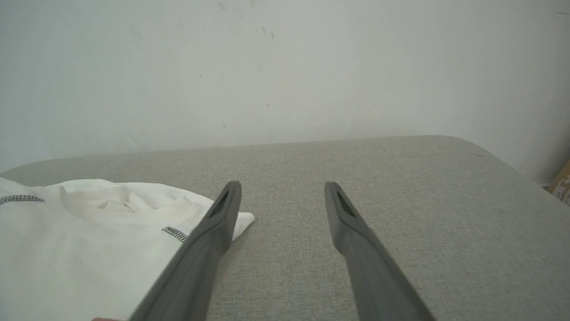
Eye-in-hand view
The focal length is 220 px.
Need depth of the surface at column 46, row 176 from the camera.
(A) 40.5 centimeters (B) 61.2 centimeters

A

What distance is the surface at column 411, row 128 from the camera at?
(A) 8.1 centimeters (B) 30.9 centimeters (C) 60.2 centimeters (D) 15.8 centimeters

C

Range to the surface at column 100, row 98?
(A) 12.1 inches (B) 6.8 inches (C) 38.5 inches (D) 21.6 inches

D

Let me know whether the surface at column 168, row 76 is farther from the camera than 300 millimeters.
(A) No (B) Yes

B

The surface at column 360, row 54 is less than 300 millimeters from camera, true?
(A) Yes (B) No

B

